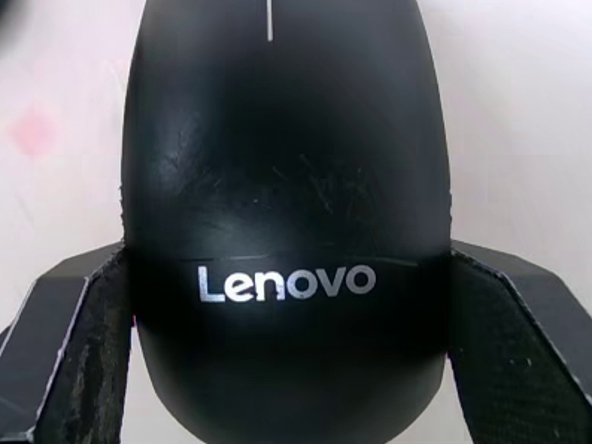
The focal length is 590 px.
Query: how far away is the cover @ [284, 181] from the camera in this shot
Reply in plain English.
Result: The camera is 8.5cm from the cover @ [284, 181].
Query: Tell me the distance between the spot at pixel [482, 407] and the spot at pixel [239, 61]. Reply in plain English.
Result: About 6.2cm apart.
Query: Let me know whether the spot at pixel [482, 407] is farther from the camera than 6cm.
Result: Yes.
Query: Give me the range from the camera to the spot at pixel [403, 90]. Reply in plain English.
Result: Close to 9.5cm.
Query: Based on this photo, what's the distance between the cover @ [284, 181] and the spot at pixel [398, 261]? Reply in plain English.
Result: 2.0cm or so.
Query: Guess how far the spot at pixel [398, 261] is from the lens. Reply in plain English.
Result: 8.6cm, roughly.
